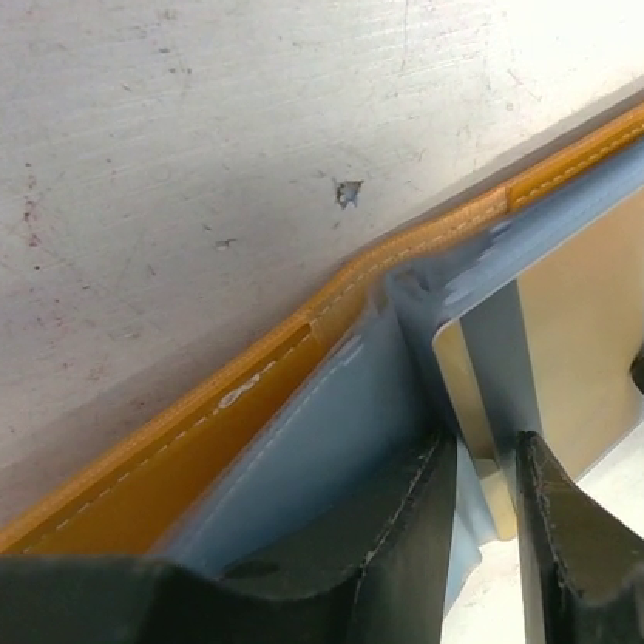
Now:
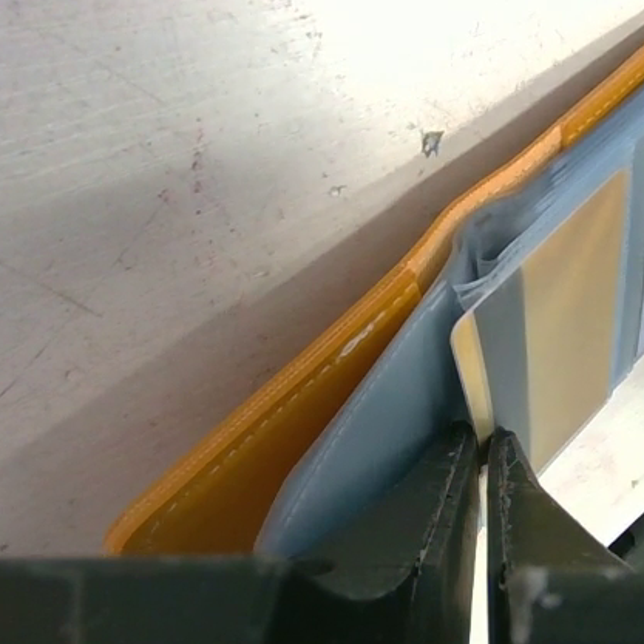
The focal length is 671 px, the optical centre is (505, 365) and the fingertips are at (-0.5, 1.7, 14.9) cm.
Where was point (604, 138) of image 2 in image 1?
[563, 203]
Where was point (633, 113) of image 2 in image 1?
[603, 181]
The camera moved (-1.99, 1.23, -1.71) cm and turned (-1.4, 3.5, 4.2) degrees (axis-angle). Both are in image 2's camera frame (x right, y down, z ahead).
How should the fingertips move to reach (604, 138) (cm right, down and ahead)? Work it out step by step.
In image 1: (563, 203)
Lens distortion: small
Corrected for the turn = (563, 203) rotated by (1.4, -3.5, -4.2) degrees = (509, 184)
Shift in x = 509 - 604 = -95 px
Pixels from centre = 509 - 505 = 4 px
Depth = (focal length × move right - pixels from centre × move ahead) / shift = (671 × (-1.99) - 4 × (-1.71)) / (-95) = (-1335.29 - (-6.84)) / (-95) = -1328.45 / (-95) = 14.0 cm
Right of the camera = (x - centre x) × depth / focal length = (604 - 505) × 14.0 / 671 = 2.1 cm
Down from the camera = (y - centre y) × depth / focal length = (138 - 365) × 14.0 / 671 = -4.7 cm
From the fingertips = (right, down, depth) - fingertips = (2.1, -4.7, 14.0) - (-0.5, 1.7, 14.9) = (2.6, -6.4, -0.9) cm
Would the fingertips close on that exact spot? no
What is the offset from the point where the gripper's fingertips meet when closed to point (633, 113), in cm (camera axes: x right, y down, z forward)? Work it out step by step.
In image 1: (603, 181)
Lens distortion: small
Corrected for the turn = (603, 181) rotated by (1.4, -3.5, -4.2) degrees = (548, 159)
Shift in x = 548 - 633 = -85 px
Pixels from centre = 548 - 505 = 43 px
Depth = (focal length × move right - pixels from centre × move ahead) / shift = (671 × (-1.99) - 43 × (-1.71)) / (-85) = (-1335.29 - (-73.53)) / (-85) = -1261.76 / (-85) = 14.8 cm
Right of the camera = (x - centre x) × depth / focal length = (633 - 505) × 14.8 / 671 = 2.8 cm
Down from the camera = (y - centre y) × depth / focal length = (113 - 365) × 14.8 / 671 = -5.6 cm
From the fingertips = (right, down, depth) - fingertips = (2.8, -5.6, 14.8) - (-0.5, 1.7, 14.9) = (3.3, -7.3, -0.1) cm
Would the fingertips close on that exact spot? no
